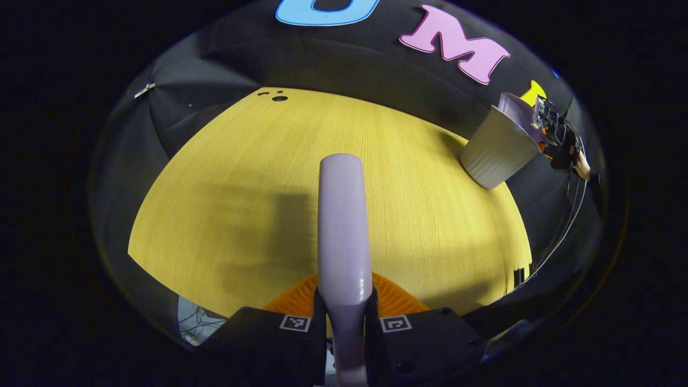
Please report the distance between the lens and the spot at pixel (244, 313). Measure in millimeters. 60
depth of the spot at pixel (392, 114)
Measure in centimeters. 54.2
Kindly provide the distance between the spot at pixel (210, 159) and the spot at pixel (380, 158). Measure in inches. 14.6
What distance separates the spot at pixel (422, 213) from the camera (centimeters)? 30.1
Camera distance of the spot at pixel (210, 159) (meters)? 0.271
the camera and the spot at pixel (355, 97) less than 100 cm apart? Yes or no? Yes
